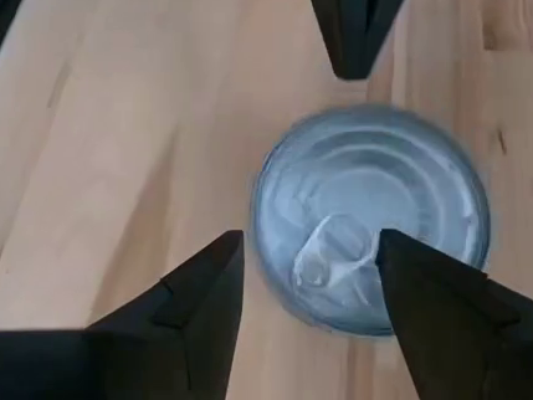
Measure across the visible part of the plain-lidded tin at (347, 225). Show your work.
True span ≈ 8.3 cm
Edges: (270, 282), (457, 146)
Apparent span = sqrt((457 - 270)^2 + (282 - 146)^2) = 231 px
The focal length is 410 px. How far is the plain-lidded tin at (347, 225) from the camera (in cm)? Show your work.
Depth = focal length * true span / apparent span = 410 * 8.3 / 231 = 14.7 cm
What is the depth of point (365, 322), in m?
0.132
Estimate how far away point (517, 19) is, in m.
0.206
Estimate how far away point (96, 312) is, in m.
0.177
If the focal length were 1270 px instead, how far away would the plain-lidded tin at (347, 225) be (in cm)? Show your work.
Depth = focal length * true span / apparent span = 1270 * 8.3 / 231 = 45.6 cm
